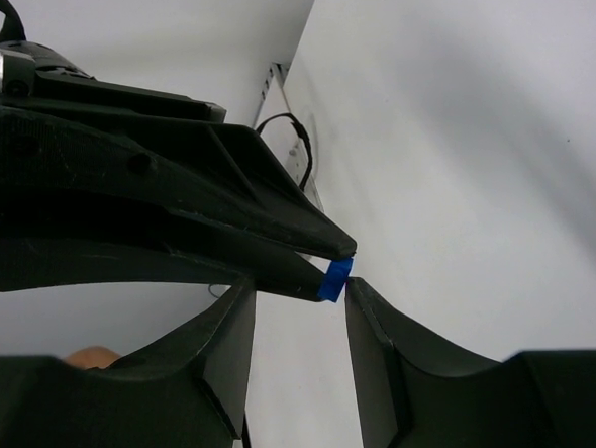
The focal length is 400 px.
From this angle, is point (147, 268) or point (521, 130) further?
point (521, 130)

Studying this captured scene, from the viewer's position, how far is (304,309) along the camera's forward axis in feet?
2.219

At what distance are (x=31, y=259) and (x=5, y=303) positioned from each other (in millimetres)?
1270

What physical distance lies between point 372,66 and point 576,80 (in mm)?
274

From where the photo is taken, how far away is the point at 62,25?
0.700m

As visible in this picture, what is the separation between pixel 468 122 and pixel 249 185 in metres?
0.286

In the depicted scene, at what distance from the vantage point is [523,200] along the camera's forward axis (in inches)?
12.29

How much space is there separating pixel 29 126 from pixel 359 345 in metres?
0.114

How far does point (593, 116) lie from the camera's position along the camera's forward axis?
0.265 m

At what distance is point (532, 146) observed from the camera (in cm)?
30.6

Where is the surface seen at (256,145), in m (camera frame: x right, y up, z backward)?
(-0.019, 0.035, -0.179)

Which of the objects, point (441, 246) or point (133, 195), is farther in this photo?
point (441, 246)

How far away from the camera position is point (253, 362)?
0.936m

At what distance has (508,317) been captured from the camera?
0.323 m

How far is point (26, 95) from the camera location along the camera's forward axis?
129 mm

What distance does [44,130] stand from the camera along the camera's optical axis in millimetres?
119

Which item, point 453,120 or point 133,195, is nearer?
point 133,195

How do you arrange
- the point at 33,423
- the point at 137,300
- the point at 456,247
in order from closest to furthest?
1. the point at 33,423
2. the point at 456,247
3. the point at 137,300

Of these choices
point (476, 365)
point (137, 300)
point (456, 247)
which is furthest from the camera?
point (137, 300)

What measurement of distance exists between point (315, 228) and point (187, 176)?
4.9 cm

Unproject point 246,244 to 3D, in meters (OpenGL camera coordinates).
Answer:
(-0.020, -0.008, -0.160)

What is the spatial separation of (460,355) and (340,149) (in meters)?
0.523

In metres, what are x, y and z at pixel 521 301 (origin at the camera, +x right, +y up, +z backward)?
(0.179, -0.062, -0.312)
